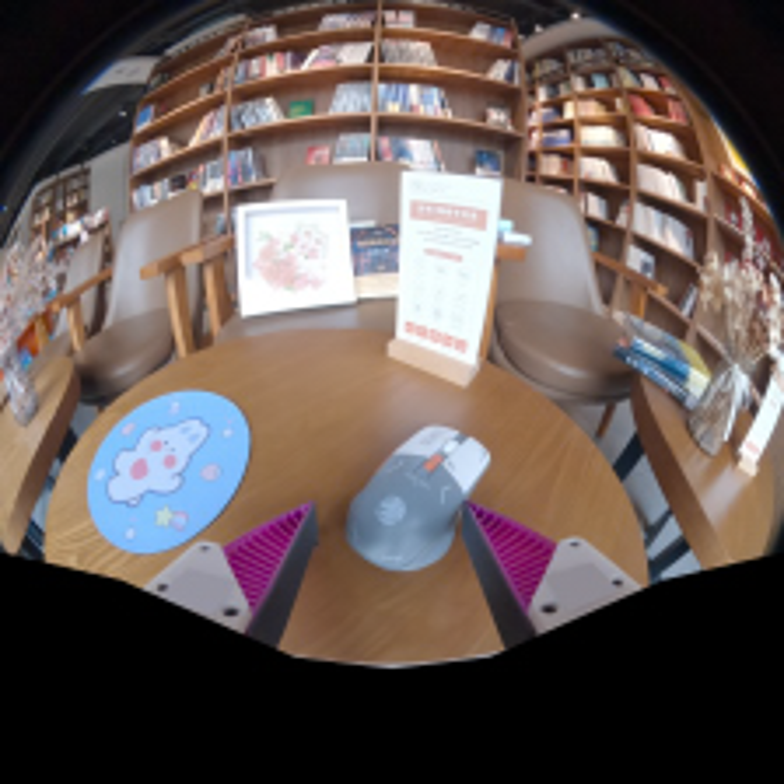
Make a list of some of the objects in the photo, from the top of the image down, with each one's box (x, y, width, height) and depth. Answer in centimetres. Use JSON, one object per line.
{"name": "dark blue book", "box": [476, 150, 24, 25], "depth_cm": 139.8}
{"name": "brown leather chair", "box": [217, 161, 189, 182], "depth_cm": 76.5}
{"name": "white menu sign", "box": [396, 172, 104, 192], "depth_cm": 25.5}
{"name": "brown leather chair", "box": [490, 178, 144, 224], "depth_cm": 67.1}
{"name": "white picture frame", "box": [234, 200, 123, 118], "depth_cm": 66.9}
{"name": "dark blue book", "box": [350, 224, 49, 74], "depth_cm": 76.1}
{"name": "blue round mouse pad", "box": [88, 392, 160, 161], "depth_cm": 21.4}
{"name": "gray computer mouse", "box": [346, 427, 144, 143], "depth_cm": 15.8}

